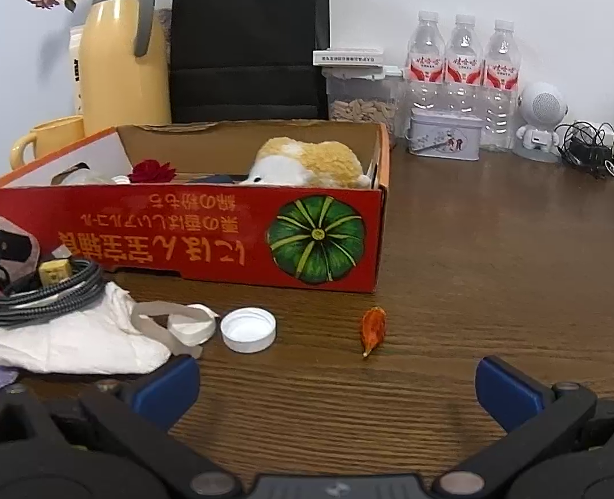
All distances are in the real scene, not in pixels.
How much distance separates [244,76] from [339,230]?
47.0 centimetres

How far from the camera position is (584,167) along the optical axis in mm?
580

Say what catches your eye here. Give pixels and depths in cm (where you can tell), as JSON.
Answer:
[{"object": "white cap", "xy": [247, 329], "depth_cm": 22.3}, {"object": "cable coil", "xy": [48, 292]}, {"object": "white cloth", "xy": [71, 343], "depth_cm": 19.3}]

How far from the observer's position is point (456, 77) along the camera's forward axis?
605 mm

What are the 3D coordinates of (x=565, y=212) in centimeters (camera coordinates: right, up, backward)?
(28.3, 4.3, -40.4)

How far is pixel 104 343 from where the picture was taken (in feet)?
0.65

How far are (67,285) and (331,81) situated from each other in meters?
0.49

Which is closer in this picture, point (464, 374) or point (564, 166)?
point (464, 374)

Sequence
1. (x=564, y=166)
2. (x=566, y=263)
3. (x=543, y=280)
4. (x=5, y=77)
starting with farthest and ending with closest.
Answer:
1. (x=5, y=77)
2. (x=564, y=166)
3. (x=566, y=263)
4. (x=543, y=280)

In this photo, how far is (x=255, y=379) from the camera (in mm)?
202

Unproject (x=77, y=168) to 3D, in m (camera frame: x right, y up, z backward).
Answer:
(-0.248, 0.087, -0.403)

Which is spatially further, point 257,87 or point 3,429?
point 257,87

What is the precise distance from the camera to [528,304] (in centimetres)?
25.3

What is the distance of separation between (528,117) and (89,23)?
0.70 meters

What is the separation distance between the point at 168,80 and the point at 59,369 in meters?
0.59

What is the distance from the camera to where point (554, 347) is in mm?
210

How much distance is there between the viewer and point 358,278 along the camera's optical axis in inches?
10.31

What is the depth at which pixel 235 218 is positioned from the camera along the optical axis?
255 mm
